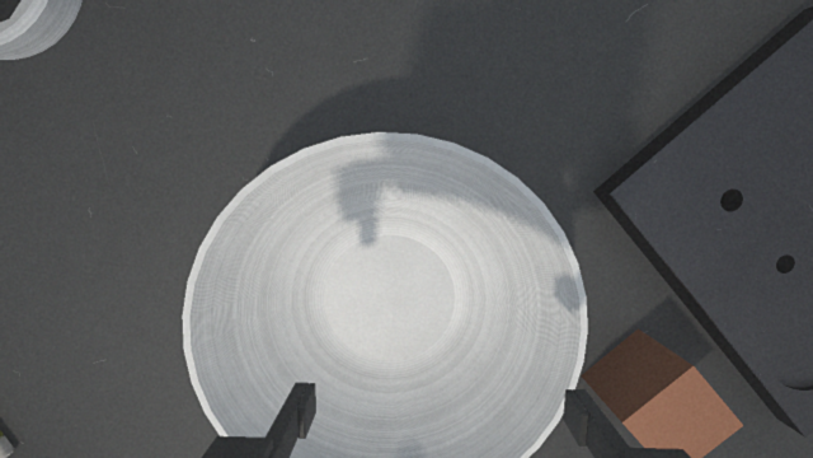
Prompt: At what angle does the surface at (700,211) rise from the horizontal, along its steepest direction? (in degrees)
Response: about 0 degrees

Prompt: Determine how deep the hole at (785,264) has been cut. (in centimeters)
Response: about 0.7 cm

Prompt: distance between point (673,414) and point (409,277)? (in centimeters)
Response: about 14.8 cm

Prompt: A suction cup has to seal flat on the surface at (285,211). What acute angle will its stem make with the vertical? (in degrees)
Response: about 54 degrees

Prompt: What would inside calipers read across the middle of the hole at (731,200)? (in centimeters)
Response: about 1.2 cm

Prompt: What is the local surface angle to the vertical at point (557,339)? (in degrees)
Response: about 25 degrees

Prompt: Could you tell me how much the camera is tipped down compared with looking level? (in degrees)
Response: about 80 degrees

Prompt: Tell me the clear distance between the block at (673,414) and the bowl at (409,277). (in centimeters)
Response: about 4.0 cm

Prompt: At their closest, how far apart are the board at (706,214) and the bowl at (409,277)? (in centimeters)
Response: about 5.3 cm

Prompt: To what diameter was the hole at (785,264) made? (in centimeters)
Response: about 1.0 cm

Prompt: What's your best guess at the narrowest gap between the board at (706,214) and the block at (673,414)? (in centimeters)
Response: about 2.9 cm

